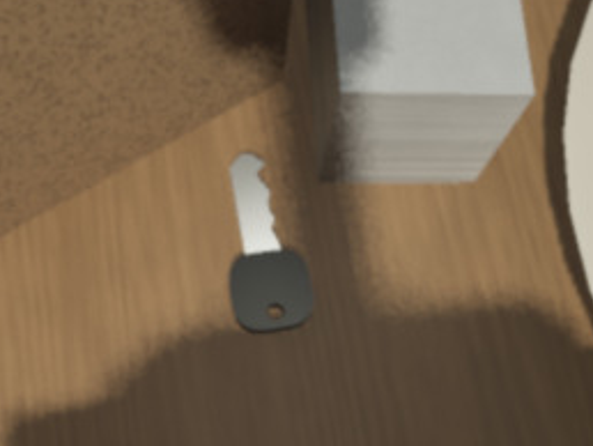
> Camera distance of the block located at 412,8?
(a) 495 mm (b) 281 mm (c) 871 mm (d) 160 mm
(d) 160 mm
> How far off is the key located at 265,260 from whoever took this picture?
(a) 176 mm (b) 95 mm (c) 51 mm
(a) 176 mm
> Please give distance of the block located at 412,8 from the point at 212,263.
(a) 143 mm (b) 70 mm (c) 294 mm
(b) 70 mm
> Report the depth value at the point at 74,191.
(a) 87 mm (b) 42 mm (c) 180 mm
(c) 180 mm
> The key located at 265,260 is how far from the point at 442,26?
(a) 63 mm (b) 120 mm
(a) 63 mm
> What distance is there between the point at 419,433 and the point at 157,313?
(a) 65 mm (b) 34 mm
(a) 65 mm
